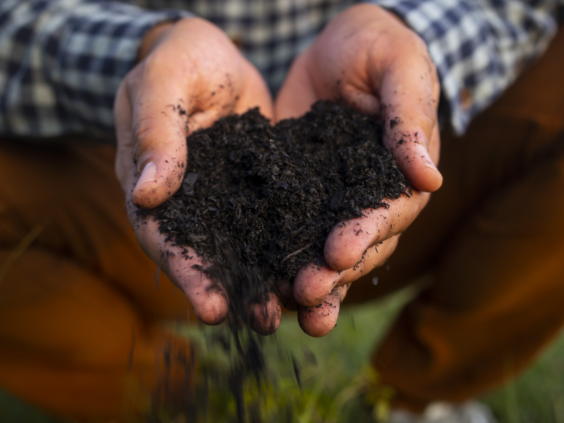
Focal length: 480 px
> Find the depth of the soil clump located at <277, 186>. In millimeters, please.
222 mm.
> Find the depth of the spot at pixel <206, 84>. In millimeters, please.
259 mm.
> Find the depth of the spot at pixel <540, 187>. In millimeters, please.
291 mm.
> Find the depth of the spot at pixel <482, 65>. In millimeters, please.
295 mm.
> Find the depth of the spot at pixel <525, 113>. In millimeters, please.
306 mm.
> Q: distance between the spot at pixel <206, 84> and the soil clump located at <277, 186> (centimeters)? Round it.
8 cm.
